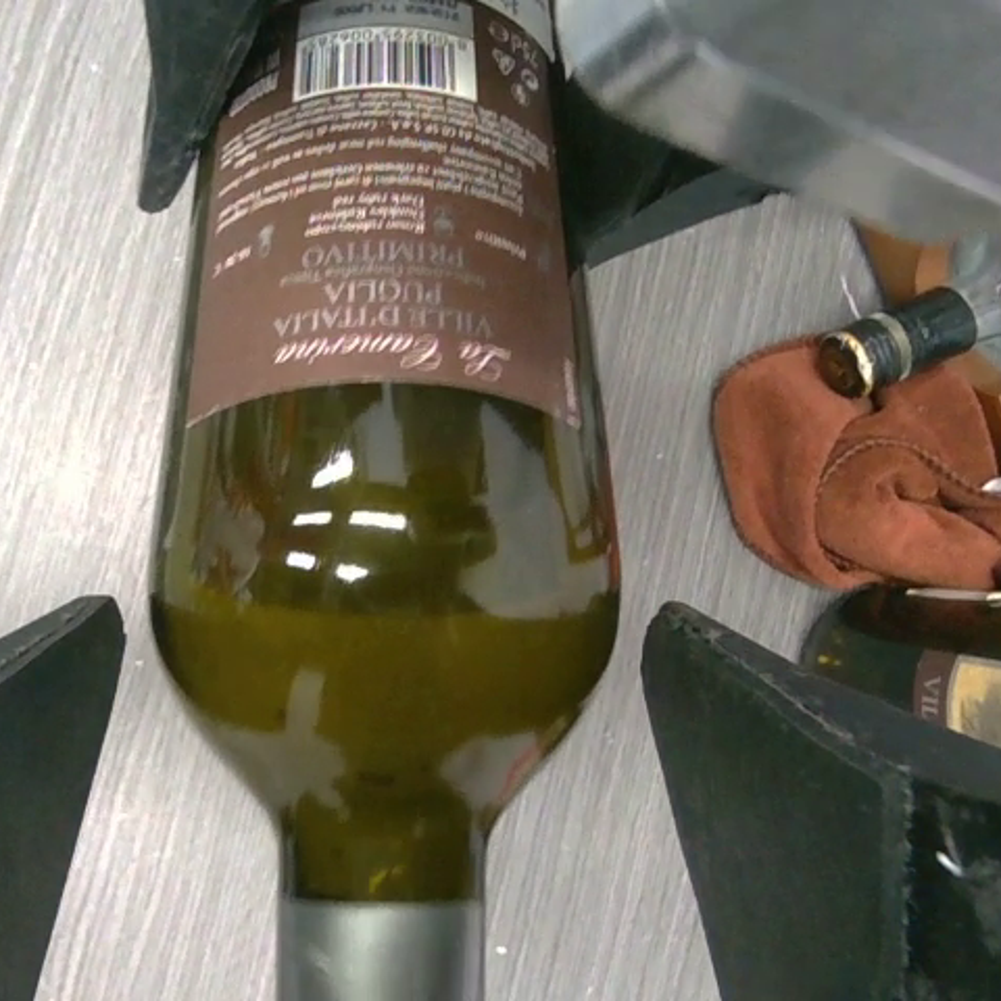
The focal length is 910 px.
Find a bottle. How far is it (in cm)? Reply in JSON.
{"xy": [386, 553], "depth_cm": 11.2}
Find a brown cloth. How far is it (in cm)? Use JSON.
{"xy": [853, 474], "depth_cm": 34.9}
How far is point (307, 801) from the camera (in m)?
0.116
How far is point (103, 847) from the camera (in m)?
0.331
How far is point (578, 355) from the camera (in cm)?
13.8
